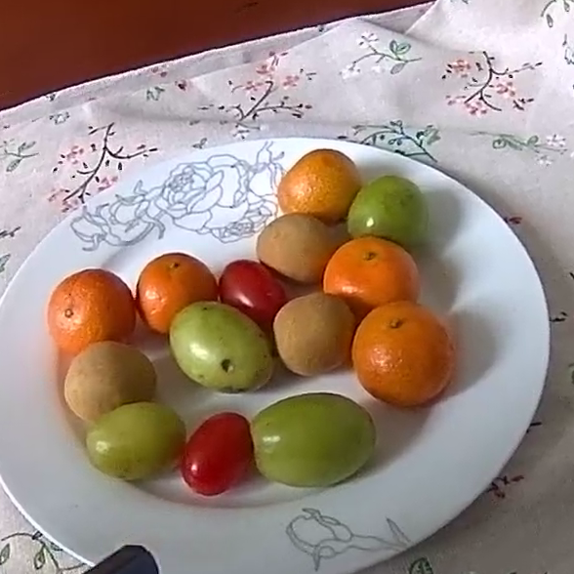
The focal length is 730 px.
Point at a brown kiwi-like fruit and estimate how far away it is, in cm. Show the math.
Position in the image: (310, 329)
Opposite edges: (276, 346), (355, 320)
Span in pixels = √((355 − 276)² + (346 − 320)²) = 83 px
True span ≈ 2.7 cm
Depth = focal length × true span ÷ span in pixels = 730 × 2.7 ÷ 83 = 23.7 cm
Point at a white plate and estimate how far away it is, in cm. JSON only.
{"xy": [267, 536], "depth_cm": 20.6}
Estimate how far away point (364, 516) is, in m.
0.208
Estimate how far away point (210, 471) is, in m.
0.213
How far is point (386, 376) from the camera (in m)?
0.226
